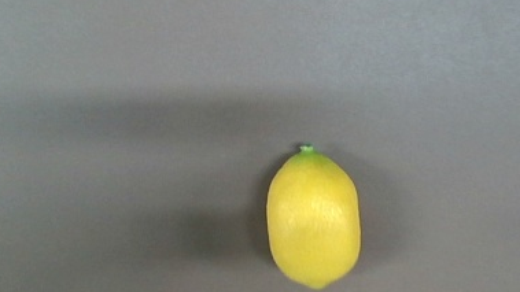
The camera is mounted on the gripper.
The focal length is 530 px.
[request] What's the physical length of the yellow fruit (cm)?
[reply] close to 9 cm
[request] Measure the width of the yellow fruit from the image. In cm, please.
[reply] Probably around 6 cm.
